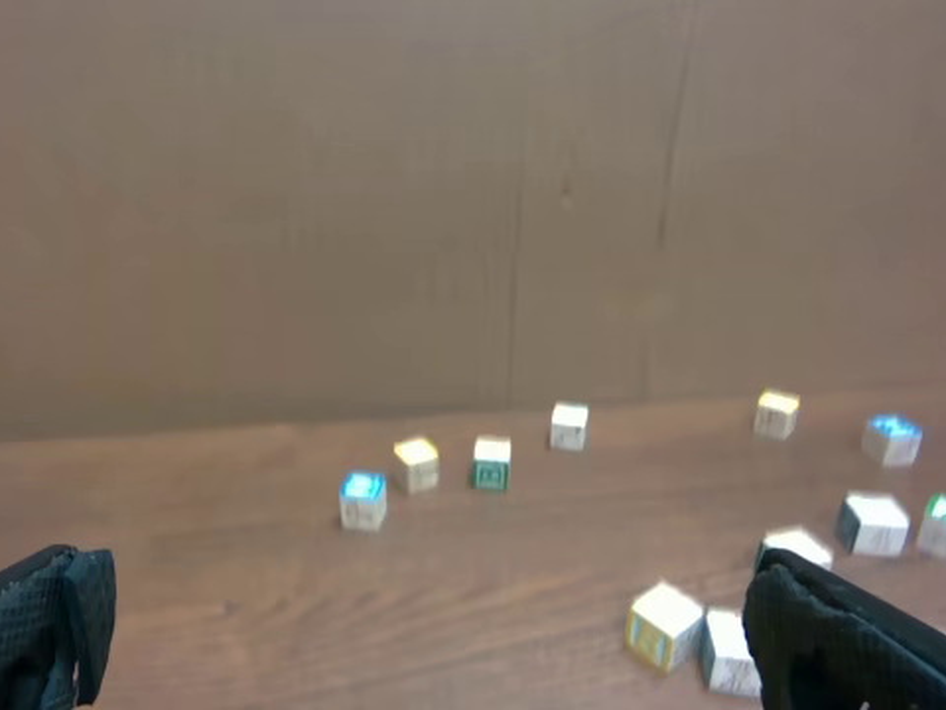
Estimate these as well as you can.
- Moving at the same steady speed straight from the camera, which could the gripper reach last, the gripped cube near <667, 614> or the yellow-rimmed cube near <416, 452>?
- The yellow-rimmed cube
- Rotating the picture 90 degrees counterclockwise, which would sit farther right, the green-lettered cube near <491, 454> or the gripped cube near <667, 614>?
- The gripped cube
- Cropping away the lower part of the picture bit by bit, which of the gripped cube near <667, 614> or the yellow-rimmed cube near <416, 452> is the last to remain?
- The yellow-rimmed cube
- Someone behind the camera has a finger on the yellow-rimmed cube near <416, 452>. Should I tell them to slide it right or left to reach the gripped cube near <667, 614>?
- Right
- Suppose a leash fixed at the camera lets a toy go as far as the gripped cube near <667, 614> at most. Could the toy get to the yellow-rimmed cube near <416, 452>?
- No
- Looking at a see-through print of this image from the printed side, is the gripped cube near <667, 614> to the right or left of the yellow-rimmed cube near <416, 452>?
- Right
